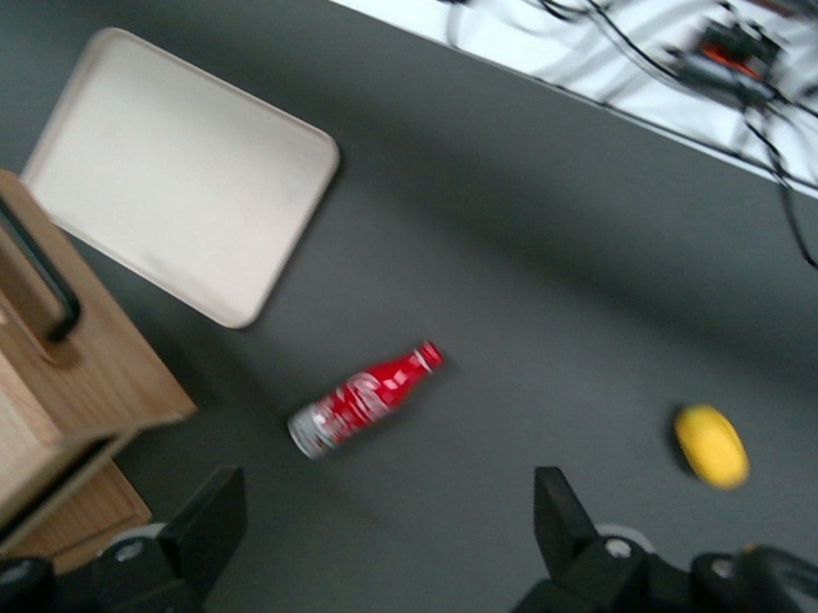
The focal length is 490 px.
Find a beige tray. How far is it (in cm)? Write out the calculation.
Position in the image: (177, 173)
Endpoints: (127, 266), (224, 83)
Size in pixels = sqrt((224 - 127)^2 + (266 - 83)^2) = 207 px
True size ≈ 26.9 cm
Distance = focal length * true size / size in pixels = 490 * 26.9 / 207 = 63.7 cm
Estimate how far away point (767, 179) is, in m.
0.553
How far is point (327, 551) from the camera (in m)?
0.589
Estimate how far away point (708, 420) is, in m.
0.505
